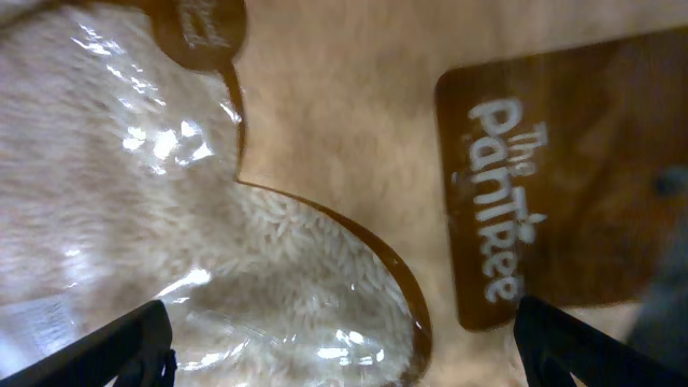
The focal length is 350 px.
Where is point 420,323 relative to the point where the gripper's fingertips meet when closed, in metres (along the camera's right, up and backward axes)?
(0.022, -0.002, 0.000)

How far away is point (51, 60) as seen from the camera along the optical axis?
0.08 meters

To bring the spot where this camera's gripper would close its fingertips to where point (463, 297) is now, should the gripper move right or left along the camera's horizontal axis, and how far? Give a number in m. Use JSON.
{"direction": "right", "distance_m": 0.032}

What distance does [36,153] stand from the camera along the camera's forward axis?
9.0cm

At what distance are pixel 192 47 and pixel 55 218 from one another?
61mm

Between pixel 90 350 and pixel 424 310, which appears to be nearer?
pixel 90 350

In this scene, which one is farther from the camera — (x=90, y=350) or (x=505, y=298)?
(x=505, y=298)

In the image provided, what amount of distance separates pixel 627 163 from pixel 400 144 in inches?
2.15

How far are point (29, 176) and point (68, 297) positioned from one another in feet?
0.12

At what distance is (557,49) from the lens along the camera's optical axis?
0.243ft

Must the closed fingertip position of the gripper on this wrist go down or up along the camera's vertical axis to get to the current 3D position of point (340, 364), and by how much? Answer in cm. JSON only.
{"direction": "down", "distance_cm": 1.7}

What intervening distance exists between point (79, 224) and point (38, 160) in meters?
0.02

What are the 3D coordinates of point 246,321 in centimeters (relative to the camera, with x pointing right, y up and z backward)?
(-2.8, -3.7, -10.0)

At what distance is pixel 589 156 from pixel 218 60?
0.09 meters

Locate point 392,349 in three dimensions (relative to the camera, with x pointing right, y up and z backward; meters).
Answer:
(0.014, -0.045, -0.100)

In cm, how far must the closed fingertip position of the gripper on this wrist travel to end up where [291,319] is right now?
1.5

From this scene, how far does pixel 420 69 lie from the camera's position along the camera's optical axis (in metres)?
0.08

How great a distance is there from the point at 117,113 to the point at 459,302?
0.10m

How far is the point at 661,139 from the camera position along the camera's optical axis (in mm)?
81

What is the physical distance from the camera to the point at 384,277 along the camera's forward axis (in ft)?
0.30

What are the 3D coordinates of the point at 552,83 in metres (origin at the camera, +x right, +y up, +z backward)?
(0.046, 0.024, -0.076)

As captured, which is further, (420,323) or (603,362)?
(420,323)

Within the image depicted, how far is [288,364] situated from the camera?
0.10m

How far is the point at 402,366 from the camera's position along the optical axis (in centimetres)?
10.2

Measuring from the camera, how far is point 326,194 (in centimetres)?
8.7
